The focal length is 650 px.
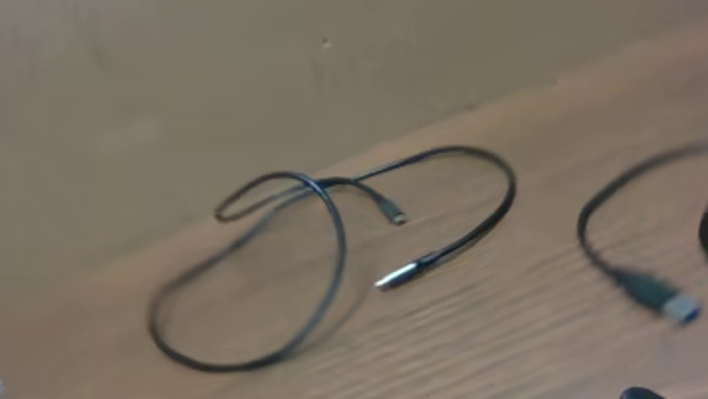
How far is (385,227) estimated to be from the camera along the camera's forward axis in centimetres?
50.0

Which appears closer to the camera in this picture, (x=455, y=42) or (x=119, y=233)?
(x=455, y=42)

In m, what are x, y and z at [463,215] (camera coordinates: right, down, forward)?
(0.077, 0.011, 0.472)

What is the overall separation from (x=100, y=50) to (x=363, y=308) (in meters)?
0.351

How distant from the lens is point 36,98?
23.06 inches

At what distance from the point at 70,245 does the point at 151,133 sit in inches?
6.13

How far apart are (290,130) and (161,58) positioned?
0.455 feet

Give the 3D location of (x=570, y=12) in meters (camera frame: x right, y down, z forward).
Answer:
(0.196, -0.171, 0.602)

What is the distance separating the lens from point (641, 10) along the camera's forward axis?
0.608 m

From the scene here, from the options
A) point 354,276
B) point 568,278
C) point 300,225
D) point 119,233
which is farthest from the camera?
point 119,233

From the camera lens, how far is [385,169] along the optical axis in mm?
580

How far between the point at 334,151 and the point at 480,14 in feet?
0.612

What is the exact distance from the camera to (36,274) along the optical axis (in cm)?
66.3

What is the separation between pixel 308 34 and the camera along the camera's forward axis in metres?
0.587

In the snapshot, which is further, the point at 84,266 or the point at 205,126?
the point at 84,266

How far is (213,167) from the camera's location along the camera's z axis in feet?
2.074

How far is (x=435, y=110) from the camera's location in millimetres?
629

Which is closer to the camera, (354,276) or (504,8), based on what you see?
(354,276)

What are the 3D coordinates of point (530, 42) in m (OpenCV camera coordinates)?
(0.163, -0.146, 0.611)

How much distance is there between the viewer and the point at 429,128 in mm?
623

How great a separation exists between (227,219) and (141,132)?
0.119 m

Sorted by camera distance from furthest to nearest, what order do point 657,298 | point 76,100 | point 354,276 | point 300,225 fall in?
point 76,100 > point 300,225 > point 354,276 > point 657,298

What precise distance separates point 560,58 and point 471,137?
0.426 feet
